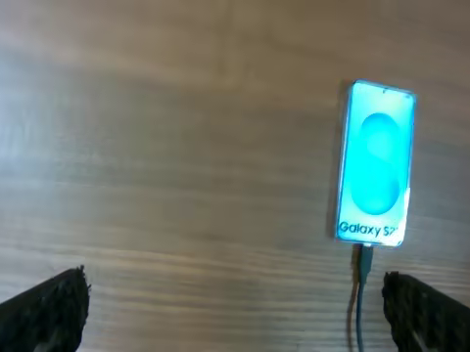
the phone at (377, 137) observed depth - 29.0 centimeters.
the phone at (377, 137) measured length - 14.6 centimeters.
